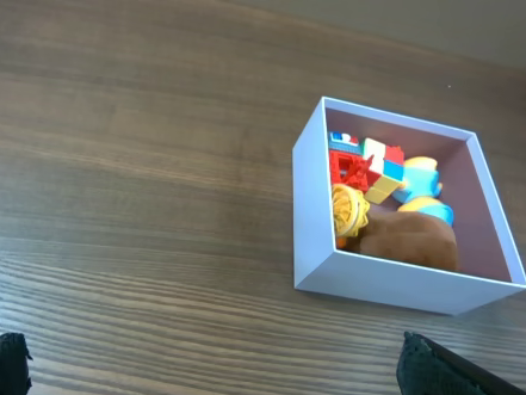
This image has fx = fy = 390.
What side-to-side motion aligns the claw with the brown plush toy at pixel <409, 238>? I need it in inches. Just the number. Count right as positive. 7.2
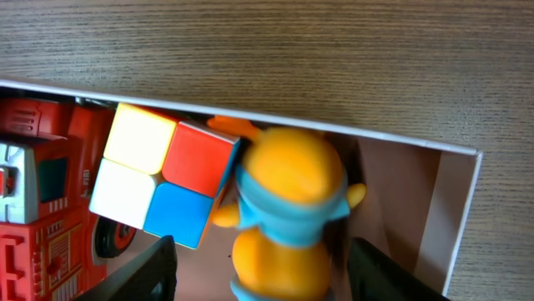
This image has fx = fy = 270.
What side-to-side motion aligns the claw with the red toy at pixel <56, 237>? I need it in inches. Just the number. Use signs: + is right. -3.5
